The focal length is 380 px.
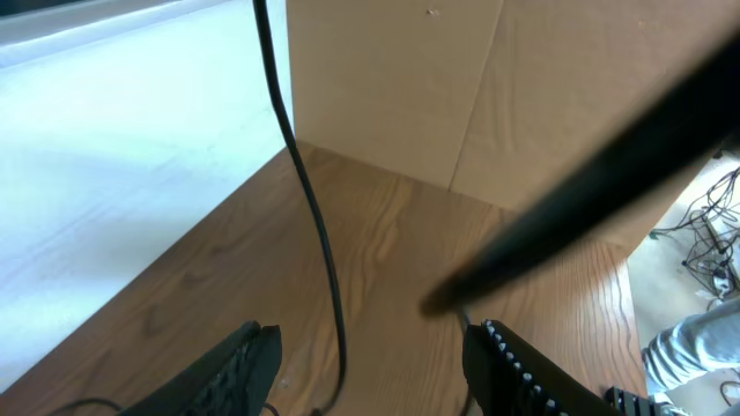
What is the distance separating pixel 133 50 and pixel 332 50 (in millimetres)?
388

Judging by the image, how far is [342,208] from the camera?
79.7 cm

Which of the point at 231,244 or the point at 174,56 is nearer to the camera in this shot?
the point at 174,56

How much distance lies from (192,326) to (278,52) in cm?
56.0

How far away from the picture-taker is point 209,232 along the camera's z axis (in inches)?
27.66

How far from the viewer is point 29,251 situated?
0.445 m

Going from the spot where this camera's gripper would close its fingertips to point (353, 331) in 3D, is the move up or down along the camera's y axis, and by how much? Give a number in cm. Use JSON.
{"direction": "down", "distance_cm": 15.7}

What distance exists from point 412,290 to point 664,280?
6.726ft

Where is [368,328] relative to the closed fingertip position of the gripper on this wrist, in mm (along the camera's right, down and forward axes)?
(-6, 155, 495)

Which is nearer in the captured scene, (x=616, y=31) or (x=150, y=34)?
(x=150, y=34)

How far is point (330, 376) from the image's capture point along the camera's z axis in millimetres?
528

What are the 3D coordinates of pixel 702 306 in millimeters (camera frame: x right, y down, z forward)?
(1688, 503, 1902)

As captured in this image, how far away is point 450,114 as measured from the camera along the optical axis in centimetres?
76.9

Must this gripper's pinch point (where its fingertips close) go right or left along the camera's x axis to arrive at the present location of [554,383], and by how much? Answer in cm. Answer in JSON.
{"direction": "right", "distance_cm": 3.2}

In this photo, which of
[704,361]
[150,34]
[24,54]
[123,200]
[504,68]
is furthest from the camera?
[704,361]

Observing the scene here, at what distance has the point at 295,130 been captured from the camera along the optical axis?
0.948 m

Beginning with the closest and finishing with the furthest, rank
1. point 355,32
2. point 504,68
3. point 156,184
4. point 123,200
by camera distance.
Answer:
1. point 123,200
2. point 156,184
3. point 504,68
4. point 355,32

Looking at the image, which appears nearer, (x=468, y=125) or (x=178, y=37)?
(x=178, y=37)

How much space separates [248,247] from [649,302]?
2069mm

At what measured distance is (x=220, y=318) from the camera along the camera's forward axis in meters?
0.575

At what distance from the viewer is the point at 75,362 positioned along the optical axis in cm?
50.2

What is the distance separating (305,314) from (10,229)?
379mm

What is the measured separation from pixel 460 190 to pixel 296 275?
0.432m

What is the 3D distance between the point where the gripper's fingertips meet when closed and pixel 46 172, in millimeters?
517

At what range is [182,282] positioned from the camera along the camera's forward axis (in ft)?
2.019

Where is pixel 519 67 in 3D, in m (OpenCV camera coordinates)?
(0.261, -0.251, 0.663)

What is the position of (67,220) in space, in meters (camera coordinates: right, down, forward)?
(-0.391, 0.015, 0.475)
